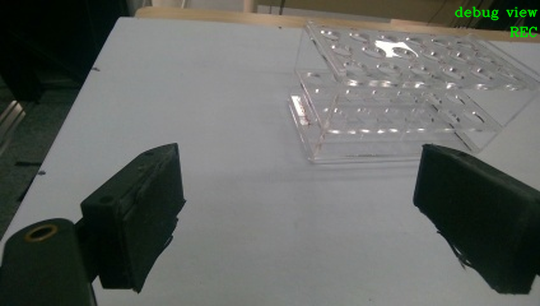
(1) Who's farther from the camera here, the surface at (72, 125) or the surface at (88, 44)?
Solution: the surface at (88, 44)
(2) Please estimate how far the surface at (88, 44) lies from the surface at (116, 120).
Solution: 1.183 m
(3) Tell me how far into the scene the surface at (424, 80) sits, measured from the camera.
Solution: 0.175 m
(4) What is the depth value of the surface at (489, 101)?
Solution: 0.312 m
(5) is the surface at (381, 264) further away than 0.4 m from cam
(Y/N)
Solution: N
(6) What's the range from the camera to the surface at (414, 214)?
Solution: 0.186 m
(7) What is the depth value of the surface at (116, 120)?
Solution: 0.212 m
